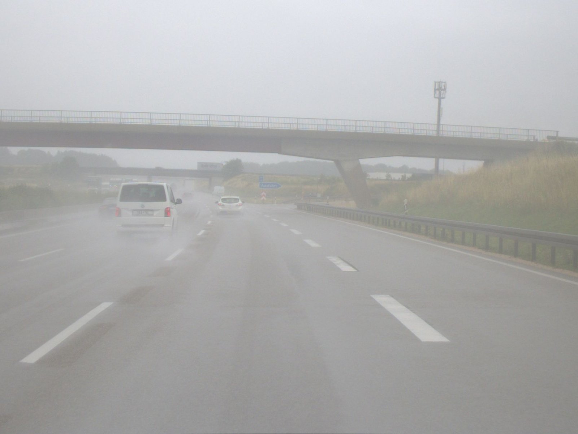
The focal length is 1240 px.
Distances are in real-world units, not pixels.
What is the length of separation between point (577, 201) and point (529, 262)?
16.5 metres

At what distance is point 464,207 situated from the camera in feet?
216

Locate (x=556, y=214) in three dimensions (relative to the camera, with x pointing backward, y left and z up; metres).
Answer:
(-46.50, -10.04, 0.11)

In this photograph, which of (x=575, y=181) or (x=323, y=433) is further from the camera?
(x=575, y=181)

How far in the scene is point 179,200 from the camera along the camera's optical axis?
39.1m

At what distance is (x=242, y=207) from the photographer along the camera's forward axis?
7978cm

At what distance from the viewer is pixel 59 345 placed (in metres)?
12.5

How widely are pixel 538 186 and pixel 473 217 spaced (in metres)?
5.01

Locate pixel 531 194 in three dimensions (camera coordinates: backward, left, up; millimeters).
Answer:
(-54571, -10661, 995)

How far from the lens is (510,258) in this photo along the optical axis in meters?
31.0

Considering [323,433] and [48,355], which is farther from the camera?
[48,355]

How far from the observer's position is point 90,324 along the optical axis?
47.6 ft

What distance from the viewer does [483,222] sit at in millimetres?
56485

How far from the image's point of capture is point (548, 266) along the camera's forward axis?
88.5 ft

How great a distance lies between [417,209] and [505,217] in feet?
13.9

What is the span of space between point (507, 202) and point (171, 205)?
74.7ft

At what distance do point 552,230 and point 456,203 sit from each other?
25.8 metres

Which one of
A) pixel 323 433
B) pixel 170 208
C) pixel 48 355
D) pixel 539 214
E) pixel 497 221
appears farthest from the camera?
pixel 497 221

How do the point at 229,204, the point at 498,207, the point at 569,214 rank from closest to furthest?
the point at 569,214, the point at 498,207, the point at 229,204

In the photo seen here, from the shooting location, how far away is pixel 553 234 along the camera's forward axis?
4327 centimetres

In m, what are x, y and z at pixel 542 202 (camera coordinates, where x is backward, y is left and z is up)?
(-50.05, -10.22, 0.59)

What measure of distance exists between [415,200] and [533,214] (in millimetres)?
4996

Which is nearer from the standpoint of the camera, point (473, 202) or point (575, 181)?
point (575, 181)
